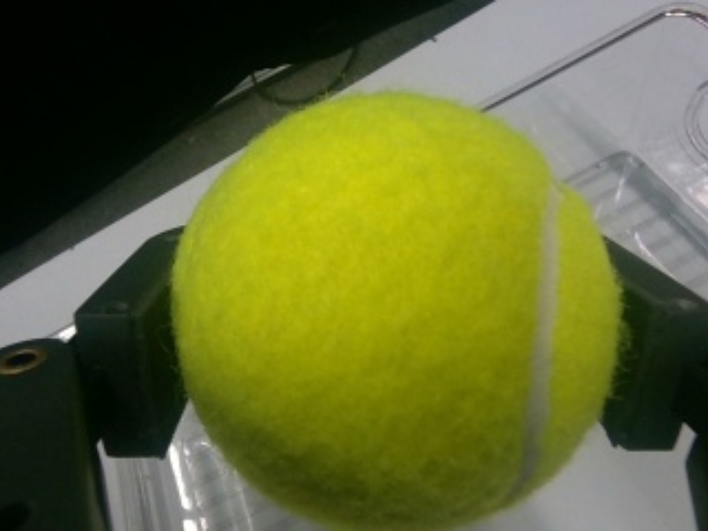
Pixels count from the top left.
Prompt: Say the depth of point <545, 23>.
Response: Its depth is about 27.5 centimeters.

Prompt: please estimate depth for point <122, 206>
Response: Estimated at 115.1 centimeters.

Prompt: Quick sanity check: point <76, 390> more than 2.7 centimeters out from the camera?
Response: yes

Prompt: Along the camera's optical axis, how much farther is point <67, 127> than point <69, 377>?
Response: It's 91.8 centimeters deeper.

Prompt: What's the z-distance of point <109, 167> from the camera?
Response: Roughly 108.9 centimeters from the viewpoint.

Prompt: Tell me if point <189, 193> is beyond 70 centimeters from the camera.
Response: no

